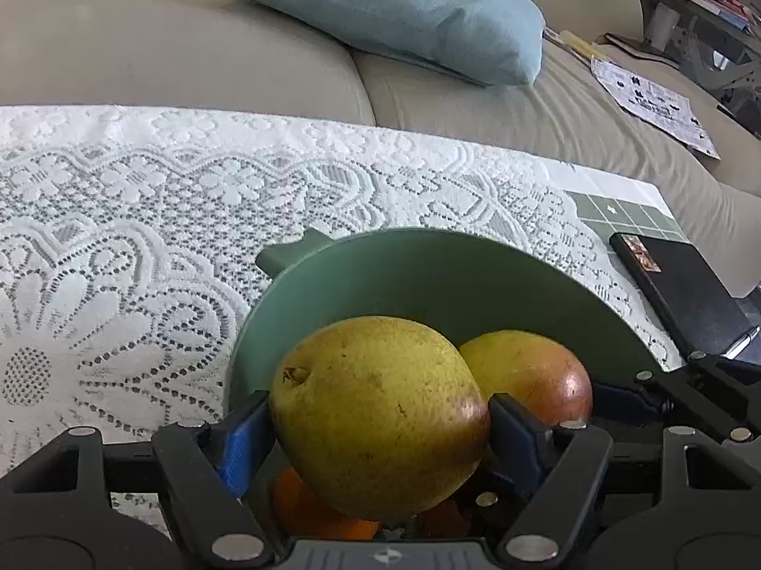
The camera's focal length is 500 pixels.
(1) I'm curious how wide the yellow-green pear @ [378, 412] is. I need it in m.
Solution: 0.054 metres
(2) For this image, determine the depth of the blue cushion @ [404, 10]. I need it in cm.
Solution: 57.2 centimetres
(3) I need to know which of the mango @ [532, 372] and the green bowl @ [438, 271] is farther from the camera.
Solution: the green bowl
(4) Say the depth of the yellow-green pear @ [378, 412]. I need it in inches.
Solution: 4.6 inches
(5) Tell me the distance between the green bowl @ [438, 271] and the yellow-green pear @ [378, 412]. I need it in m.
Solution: 0.134 metres
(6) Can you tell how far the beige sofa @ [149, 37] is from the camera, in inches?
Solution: 19.2 inches
